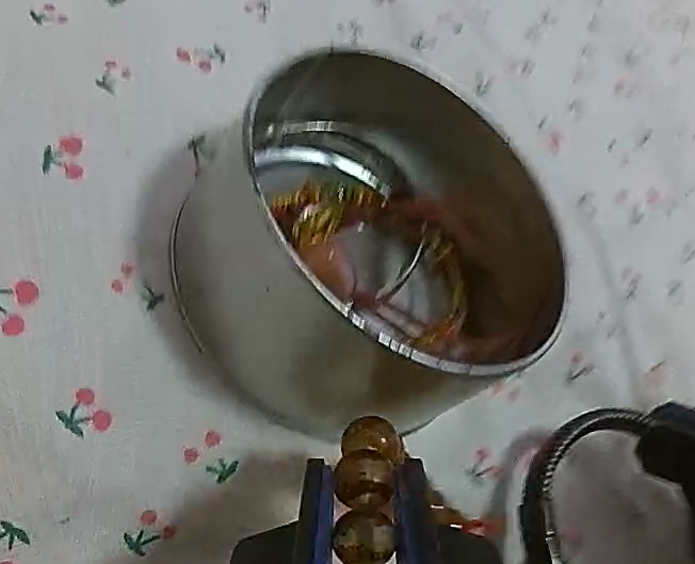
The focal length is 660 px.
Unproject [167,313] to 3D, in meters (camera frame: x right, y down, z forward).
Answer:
(-0.045, 0.008, 0.160)

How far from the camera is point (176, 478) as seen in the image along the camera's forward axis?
5.61 inches

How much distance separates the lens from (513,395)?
206mm

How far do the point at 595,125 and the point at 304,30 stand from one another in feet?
0.49

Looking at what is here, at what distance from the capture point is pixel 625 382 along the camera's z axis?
232 mm

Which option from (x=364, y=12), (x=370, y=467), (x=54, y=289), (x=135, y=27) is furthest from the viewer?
(x=364, y=12)

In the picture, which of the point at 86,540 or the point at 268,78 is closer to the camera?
the point at 86,540

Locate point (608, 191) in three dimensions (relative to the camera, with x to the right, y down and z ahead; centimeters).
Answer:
(11.6, -4.1, 27.6)

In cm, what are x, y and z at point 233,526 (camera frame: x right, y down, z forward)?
(-2.7, 5.7, 14.4)

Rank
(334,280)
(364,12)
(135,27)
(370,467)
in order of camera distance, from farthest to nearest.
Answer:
(364,12), (135,27), (334,280), (370,467)

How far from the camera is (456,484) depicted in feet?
0.60

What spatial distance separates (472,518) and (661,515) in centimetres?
8.3

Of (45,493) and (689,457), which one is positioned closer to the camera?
(45,493)

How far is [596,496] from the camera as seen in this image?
0.20m

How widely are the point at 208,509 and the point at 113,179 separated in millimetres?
89

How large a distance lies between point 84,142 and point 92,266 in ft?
0.12

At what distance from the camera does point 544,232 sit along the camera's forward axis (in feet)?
0.61

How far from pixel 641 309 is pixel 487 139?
0.11m

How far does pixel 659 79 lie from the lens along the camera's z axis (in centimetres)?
36.5

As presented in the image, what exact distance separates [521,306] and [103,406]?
4.61 inches

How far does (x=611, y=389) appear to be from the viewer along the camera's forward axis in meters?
0.23

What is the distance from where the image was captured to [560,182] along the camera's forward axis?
0.859 feet

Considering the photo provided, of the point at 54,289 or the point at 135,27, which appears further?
the point at 135,27
